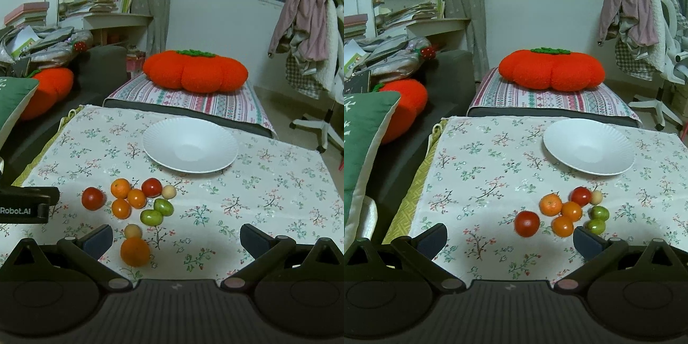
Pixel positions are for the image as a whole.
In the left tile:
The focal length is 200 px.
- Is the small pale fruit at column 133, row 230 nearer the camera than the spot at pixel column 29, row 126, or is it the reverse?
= small pale fruit at column 133, row 230
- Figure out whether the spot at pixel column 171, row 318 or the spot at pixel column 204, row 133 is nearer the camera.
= spot at pixel column 171, row 318
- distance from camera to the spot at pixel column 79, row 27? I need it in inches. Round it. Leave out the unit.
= 35
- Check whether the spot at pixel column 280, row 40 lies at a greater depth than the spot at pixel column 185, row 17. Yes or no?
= no
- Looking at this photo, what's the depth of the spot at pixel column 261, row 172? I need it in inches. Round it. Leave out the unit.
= 17
